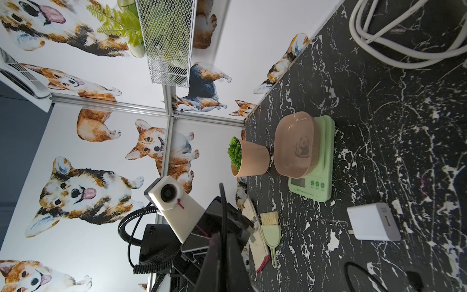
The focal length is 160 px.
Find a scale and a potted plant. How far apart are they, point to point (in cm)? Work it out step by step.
Scale: pixel (312, 187), depth ≈ 38.9 cm
Potted plant: pixel (248, 155), depth ≈ 58.3 cm
Offset across the image ≈ 13.9 cm
Depth offset = 58.3 − 38.9 = 19.4 cm
Distance = √(offset across the image² + depth offset²) = √(13.9² + 19.4²) = 23.9 cm
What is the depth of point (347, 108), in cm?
34.3
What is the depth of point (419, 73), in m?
0.238
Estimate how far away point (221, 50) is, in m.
0.547
